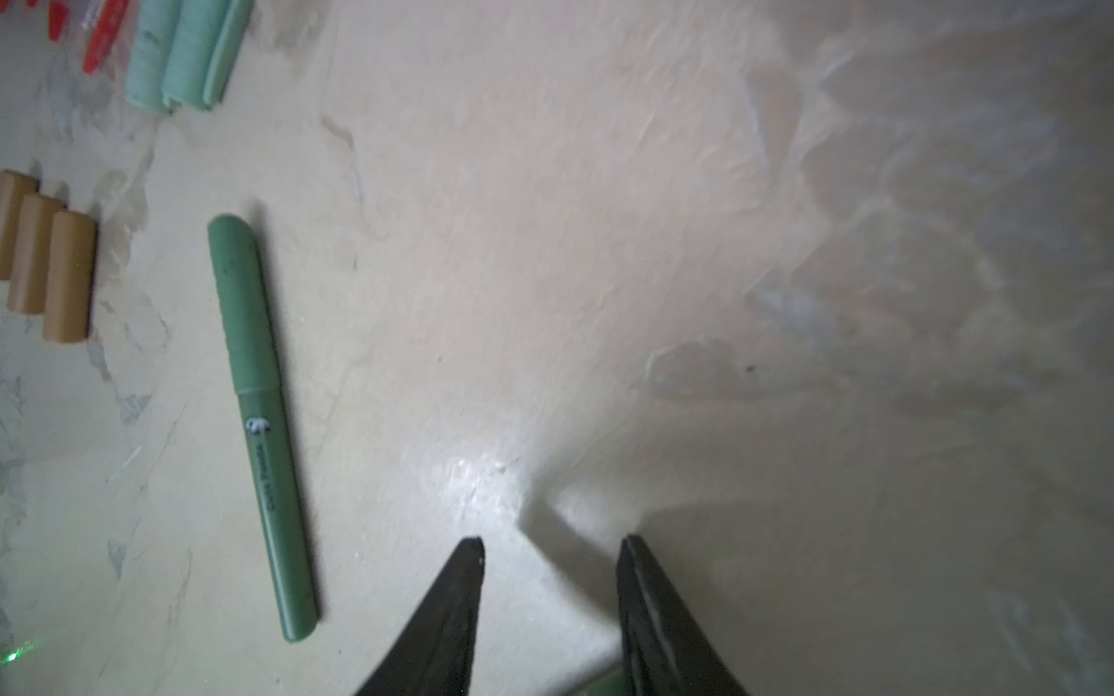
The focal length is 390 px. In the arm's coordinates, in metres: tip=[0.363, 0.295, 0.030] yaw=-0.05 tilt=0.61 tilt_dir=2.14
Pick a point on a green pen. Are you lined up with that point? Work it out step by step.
Green pen: at (261, 422)
Where the gripper would land if it went straight down: (561, 546)
Gap right in the picture ~ -0.103 m
Gap up in the picture ~ 0.027 m
Picture right, in the arm's axes = (cos(yaw), sin(yaw)) = (cos(-0.05), sin(-0.05)) = (0.999, -0.050)
Picture up, in the arm's axes = (-sin(yaw), cos(yaw)) = (0.050, 0.999)
Move = gap right * picture right + gap up * picture up = -0.103 * (0.999, -0.050) + 0.027 * (0.050, 0.999) = (-0.102, 0.032) m
Goal = tip + move = (0.363, 0.295) + (-0.102, 0.032) = (0.261, 0.327) m
Distance to move = sqrt((-0.102)**2 + 0.032**2) = 0.107 m
Lined up (within 0.02 m)? 0.107 >= 0.02, so no
